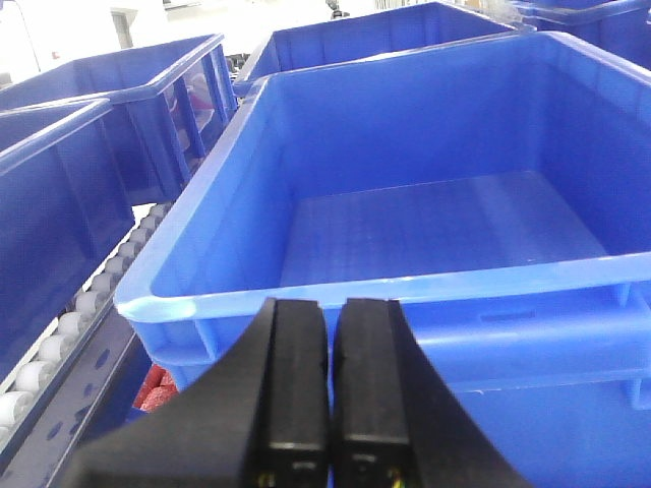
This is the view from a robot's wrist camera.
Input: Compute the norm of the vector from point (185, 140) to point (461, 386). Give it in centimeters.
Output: ~67.5 cm.
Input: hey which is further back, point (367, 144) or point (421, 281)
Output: Point (367, 144).
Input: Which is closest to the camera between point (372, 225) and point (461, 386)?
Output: Point (461, 386).
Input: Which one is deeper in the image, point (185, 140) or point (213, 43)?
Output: Point (213, 43).
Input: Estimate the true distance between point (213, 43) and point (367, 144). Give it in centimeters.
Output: ~51.0 cm.
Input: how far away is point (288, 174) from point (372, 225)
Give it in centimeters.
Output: ~12.7 cm.
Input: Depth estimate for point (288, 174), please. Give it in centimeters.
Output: ~60.7 cm.
